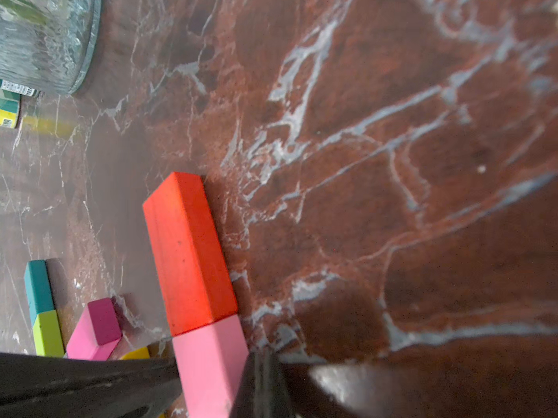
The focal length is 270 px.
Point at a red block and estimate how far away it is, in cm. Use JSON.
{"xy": [191, 266], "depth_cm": 10.4}
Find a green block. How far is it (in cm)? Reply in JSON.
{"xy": [47, 335], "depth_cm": 25.1}
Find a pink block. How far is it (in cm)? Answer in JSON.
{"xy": [209, 350], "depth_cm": 9.7}
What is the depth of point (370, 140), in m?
0.076
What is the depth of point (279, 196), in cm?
9.6
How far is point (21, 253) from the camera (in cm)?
37.8
